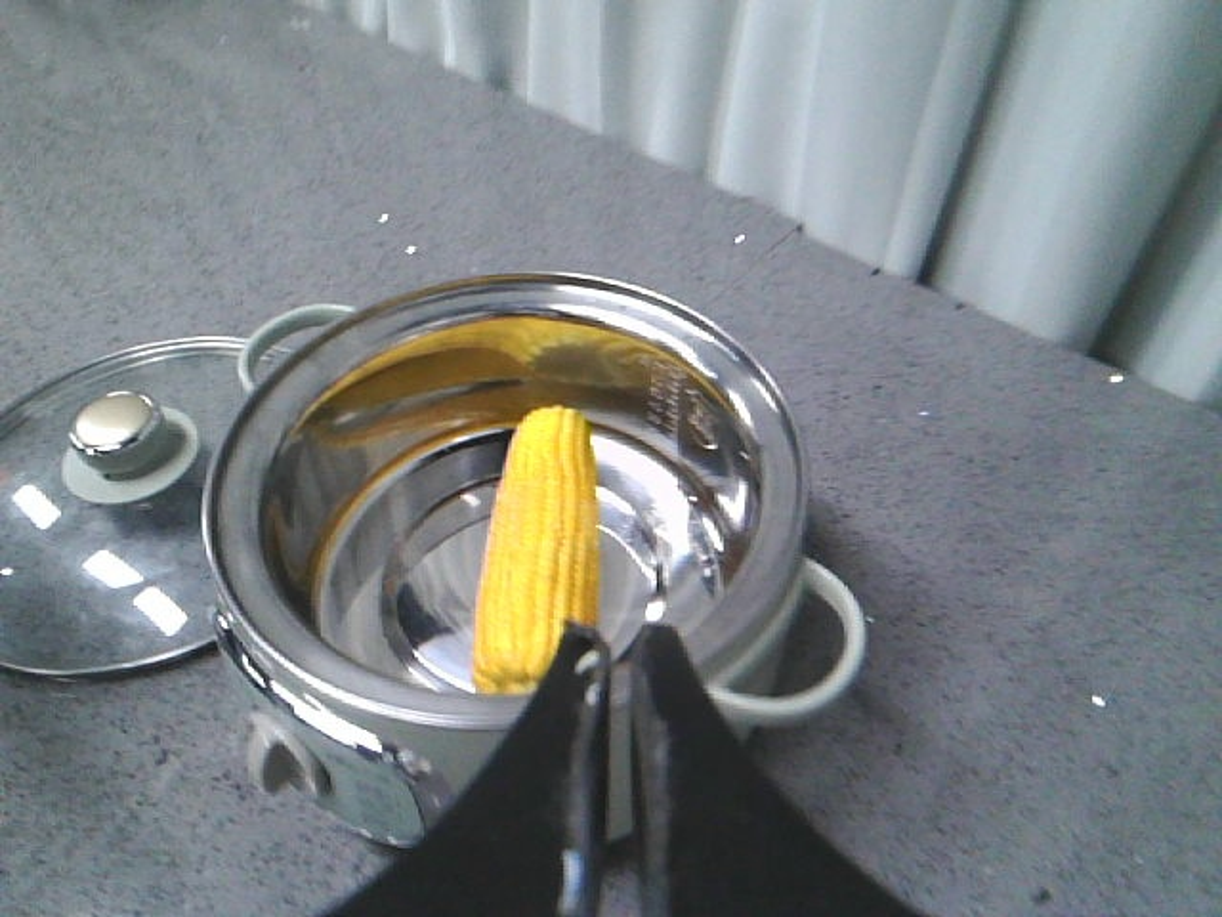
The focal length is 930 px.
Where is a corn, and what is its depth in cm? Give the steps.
Position in the image: (541, 554)
Edge pixels: (485, 548), (597, 552)
Size in pixels = sqrt((597 - 485)^2 + (552 - 548)^2) = 112 px
Physical size: about 4.8 cm
Distance = focal length * physical size / size in pixels = 930 * 4.8 / 112 = 39.9 cm
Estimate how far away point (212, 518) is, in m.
0.352
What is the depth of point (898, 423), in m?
0.570
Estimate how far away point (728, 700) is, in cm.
31.2
